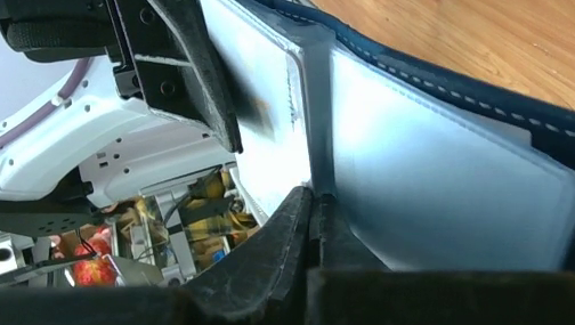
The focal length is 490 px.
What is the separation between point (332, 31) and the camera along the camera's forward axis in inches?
4.60

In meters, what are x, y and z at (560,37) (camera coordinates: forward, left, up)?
(0.296, -0.177, 0.081)

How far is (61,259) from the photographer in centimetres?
87.4

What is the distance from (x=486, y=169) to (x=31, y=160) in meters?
0.401

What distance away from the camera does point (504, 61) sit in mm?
356

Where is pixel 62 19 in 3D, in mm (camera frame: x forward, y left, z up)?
(265, 118, 75)

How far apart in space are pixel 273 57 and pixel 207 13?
4.4cm

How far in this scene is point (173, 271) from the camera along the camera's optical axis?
40.40 inches

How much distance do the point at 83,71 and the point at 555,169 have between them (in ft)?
1.198

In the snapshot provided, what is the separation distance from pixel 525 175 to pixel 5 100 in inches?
33.12

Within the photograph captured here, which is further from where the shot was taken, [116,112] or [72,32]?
[116,112]

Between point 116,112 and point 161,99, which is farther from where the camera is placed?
point 116,112

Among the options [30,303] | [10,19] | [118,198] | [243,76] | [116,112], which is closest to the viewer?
[30,303]

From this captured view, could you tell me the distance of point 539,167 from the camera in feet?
0.241

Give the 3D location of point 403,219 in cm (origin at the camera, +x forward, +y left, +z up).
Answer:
(11.3, -2.7, -1.3)

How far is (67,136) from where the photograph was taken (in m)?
0.391

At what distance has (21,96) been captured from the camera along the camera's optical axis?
30.50 inches

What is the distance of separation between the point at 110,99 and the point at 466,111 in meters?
0.323

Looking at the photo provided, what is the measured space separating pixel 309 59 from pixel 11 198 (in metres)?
0.409

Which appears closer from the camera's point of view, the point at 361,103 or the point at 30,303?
the point at 30,303

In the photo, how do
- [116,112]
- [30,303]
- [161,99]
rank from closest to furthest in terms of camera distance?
[30,303] < [161,99] < [116,112]

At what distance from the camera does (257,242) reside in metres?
0.104

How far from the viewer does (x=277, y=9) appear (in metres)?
0.131
